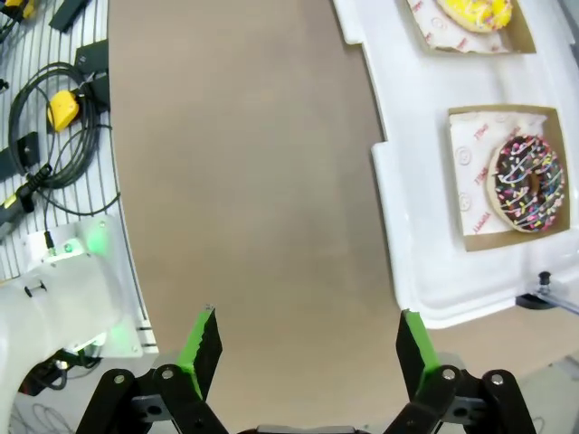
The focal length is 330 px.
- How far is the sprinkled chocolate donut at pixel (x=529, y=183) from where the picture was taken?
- 25.1 cm
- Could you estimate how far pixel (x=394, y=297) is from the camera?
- 31.0 cm
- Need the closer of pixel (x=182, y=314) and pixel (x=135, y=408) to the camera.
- pixel (x=135, y=408)
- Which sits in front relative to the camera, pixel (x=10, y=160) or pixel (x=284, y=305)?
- pixel (x=284, y=305)
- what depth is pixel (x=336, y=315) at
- 31.6 cm
